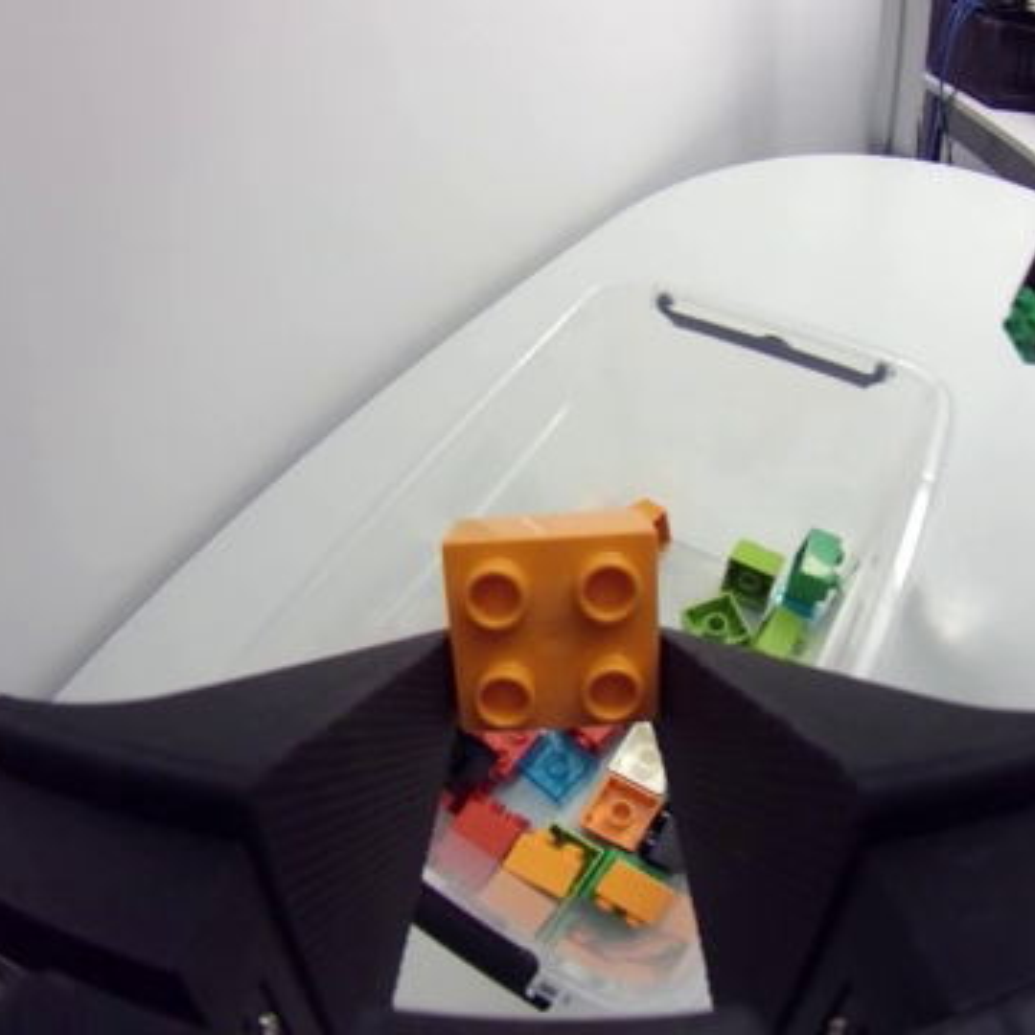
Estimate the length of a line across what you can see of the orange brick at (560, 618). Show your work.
True span ≈ 3.3 cm
Edge pixels: (449, 627), (655, 611)
Span in the image = √((655 − 449)² + (627 − 611)²) = 207 px
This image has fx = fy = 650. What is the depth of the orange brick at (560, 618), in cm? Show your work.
Depth = focal length × true span ÷ span in the image = 650 × 3.3 ÷ 207 = 10.4 cm
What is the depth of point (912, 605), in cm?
36.8
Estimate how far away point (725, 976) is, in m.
0.062
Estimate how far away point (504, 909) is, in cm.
18.9
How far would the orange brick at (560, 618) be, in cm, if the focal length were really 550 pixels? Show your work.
Depth = focal length × true span ÷ span in the image = 550 × 3.3 ÷ 207 = 8.8 cm
